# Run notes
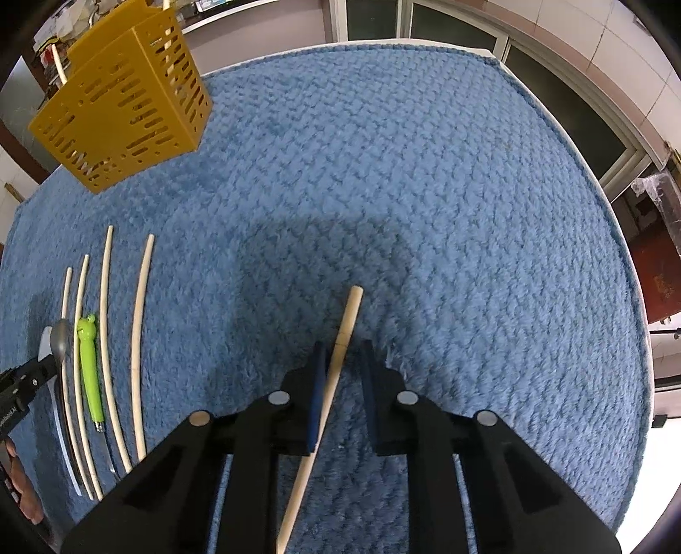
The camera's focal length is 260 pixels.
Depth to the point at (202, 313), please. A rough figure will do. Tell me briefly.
Roughly 134 mm.

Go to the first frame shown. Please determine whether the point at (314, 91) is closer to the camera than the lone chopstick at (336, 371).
no

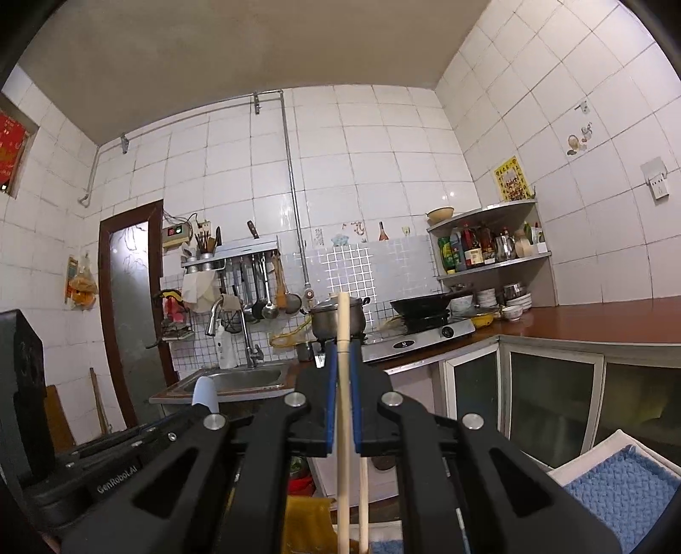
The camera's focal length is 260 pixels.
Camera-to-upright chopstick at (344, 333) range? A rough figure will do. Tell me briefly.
Its depth is about 126 mm.

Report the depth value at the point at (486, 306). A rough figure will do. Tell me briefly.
Approximately 1416 mm.

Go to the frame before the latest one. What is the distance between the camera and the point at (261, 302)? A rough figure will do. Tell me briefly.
Close to 135 mm.

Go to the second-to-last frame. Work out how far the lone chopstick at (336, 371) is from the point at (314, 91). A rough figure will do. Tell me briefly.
~229 mm

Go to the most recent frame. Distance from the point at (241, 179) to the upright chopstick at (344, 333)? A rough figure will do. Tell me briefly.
About 1670 mm, straight-line.

